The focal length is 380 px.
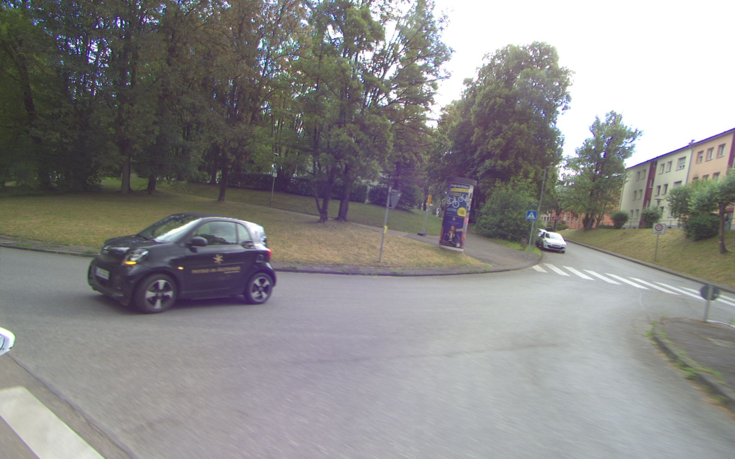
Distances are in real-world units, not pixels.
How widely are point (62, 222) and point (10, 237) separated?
2081mm

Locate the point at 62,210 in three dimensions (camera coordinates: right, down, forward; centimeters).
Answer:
(-1360, -124, 1678)

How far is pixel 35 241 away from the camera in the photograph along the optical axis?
37.0 ft

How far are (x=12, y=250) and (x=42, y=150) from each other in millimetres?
16492

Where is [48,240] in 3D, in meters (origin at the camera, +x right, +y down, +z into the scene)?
(-9.72, 0.03, 11.43)

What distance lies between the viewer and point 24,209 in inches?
655

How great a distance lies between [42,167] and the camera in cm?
2528

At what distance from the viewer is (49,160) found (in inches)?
898

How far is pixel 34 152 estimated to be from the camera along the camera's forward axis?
73.4ft

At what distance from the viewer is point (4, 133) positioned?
20.2m

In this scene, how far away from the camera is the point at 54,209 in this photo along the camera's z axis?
16.8 meters

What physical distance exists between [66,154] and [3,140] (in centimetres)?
303

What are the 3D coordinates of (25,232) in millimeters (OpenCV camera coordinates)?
(-11135, -229, 12231)

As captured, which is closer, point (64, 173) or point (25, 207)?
point (25, 207)

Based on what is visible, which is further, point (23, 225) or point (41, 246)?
point (23, 225)

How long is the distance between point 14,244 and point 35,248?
1022 mm

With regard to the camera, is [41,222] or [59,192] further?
[59,192]

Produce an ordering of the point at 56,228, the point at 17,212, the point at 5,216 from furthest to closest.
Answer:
the point at 17,212
the point at 5,216
the point at 56,228

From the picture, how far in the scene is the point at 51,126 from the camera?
19640 millimetres

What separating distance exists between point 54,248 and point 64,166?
16.0 metres

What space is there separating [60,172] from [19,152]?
199 cm

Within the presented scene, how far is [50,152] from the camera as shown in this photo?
74.5ft

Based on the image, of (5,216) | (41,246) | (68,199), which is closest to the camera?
(41,246)
